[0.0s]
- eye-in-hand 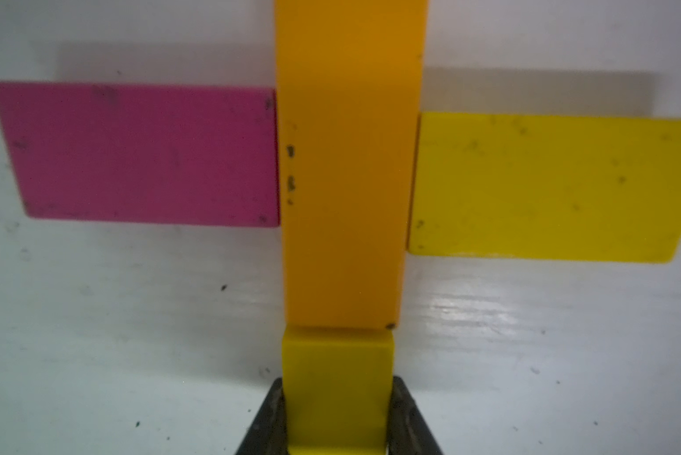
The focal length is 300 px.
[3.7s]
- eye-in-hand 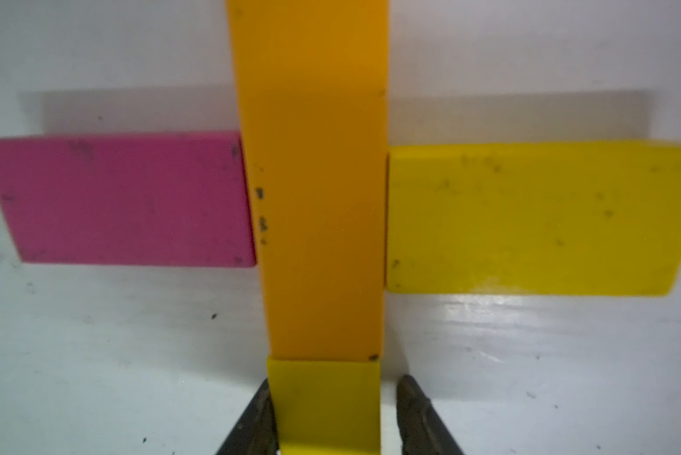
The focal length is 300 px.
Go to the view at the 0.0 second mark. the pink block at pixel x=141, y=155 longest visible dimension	6.0 cm
